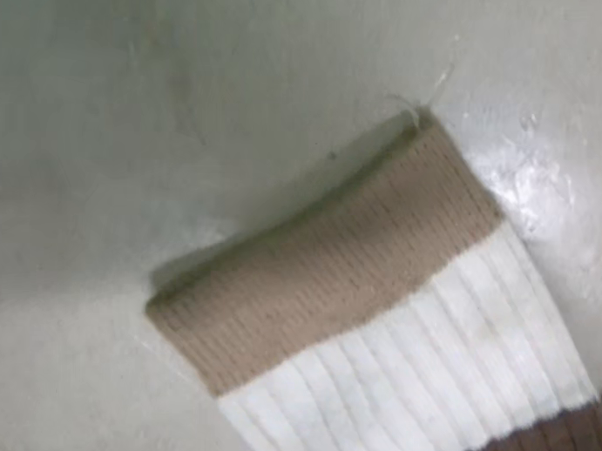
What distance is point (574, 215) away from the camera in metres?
0.12

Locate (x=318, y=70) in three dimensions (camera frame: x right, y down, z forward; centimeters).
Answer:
(0.4, -2.6, 10.6)

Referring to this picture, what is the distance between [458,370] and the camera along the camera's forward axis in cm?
13.7

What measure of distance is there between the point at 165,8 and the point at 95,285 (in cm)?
5.2

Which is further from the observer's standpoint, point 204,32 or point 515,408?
point 515,408

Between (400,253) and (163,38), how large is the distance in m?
0.06

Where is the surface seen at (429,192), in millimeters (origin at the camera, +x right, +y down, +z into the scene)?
(26, -6, 117)

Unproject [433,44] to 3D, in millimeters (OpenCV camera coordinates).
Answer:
(24, -31, 103)

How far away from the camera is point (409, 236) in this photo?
121 millimetres

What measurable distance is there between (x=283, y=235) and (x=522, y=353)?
0.06 metres

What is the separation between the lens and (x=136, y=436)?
0.14 meters

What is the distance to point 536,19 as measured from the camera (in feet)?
0.33

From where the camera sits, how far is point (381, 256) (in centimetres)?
12.4

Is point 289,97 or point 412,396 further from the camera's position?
point 412,396

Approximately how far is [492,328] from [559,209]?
0.102 feet

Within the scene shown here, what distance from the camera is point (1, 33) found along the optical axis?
10.6 centimetres

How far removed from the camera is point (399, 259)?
0.12 metres

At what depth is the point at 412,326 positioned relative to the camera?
13.1 centimetres

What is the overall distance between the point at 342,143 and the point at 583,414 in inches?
3.58
